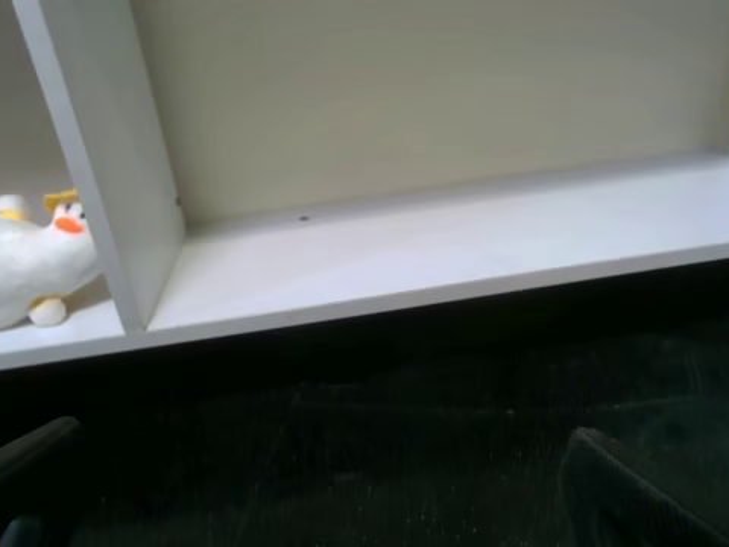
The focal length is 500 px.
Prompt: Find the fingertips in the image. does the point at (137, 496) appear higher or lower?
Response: The point at (137, 496) is lower in the image.

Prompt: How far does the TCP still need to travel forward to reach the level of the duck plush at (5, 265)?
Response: It's 18.9 cm.

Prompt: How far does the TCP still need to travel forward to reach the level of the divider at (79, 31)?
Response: It's 21.9 cm.

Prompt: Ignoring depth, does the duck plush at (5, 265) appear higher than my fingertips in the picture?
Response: Yes.

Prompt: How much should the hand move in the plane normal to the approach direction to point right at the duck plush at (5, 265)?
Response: Shift 19.7 cm to the left and 6.0 cm down.

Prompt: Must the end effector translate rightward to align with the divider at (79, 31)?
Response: No

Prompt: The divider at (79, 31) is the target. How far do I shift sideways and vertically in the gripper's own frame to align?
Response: In gripper coordinates, pointing the fingers straight at the divider at (79, 31) calls for a shift of 13.6 cm to the left and 6.5 cm up.

